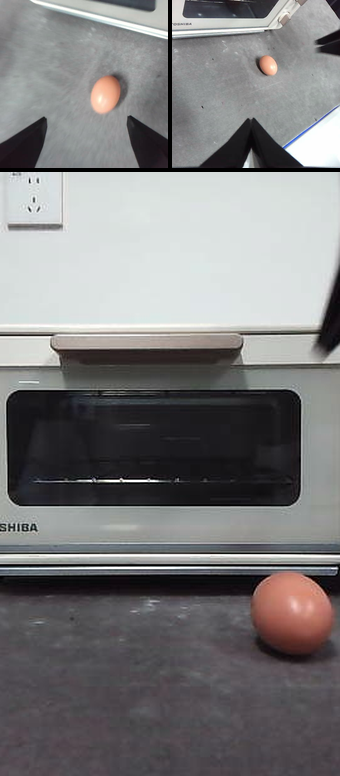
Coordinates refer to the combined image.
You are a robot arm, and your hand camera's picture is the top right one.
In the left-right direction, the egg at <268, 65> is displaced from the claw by 5 cm to the right.
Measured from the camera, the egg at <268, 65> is 43 cm away.
